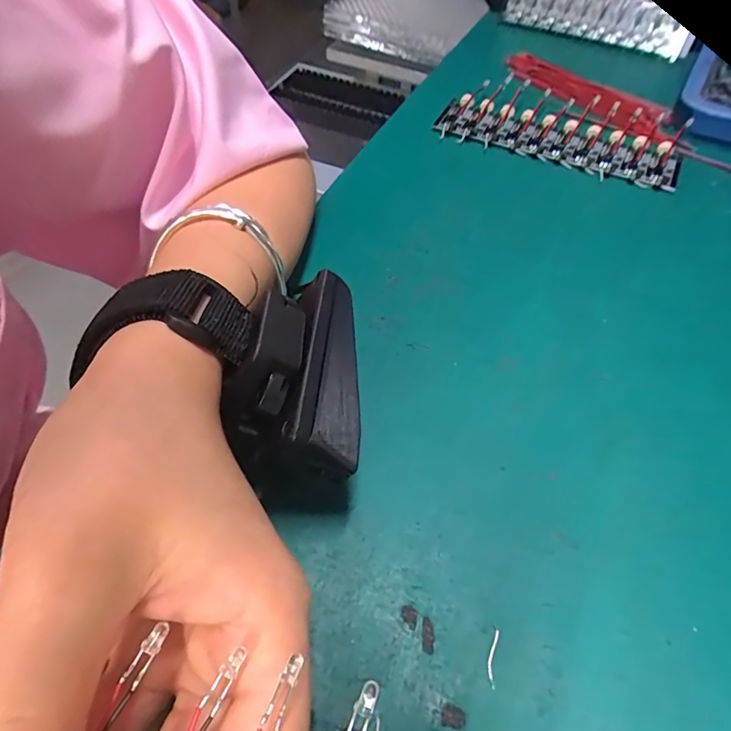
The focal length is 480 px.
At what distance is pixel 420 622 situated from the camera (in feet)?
0.52

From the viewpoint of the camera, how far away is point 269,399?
0.469 ft

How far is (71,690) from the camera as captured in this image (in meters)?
0.09

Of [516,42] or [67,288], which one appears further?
[516,42]

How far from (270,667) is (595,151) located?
0.36m

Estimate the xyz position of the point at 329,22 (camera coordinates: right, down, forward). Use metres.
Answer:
(-0.078, -0.751, 1.052)

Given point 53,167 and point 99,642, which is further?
point 53,167

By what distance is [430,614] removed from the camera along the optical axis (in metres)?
0.16

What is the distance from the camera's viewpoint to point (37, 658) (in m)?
0.08

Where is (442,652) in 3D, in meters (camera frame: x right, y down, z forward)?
(0.025, 0.092, 0.154)

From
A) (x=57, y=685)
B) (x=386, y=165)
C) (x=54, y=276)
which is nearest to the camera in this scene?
(x=57, y=685)

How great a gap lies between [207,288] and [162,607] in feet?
0.29

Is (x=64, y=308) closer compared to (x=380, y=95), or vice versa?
(x=64, y=308)

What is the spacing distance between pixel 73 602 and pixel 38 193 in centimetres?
17.4

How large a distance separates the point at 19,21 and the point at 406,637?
229mm

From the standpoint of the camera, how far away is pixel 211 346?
0.14 m

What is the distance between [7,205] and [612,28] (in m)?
0.56

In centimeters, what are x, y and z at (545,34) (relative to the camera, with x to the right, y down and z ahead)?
(18.9, -34.8, 50.4)

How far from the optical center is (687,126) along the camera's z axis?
348 mm

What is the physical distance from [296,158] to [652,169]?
0.794 ft

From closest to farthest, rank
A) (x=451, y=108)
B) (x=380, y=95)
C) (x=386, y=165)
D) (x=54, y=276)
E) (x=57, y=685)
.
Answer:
(x=57, y=685) < (x=54, y=276) < (x=451, y=108) < (x=386, y=165) < (x=380, y=95)

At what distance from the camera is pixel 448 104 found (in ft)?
1.21

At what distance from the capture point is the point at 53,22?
156 mm
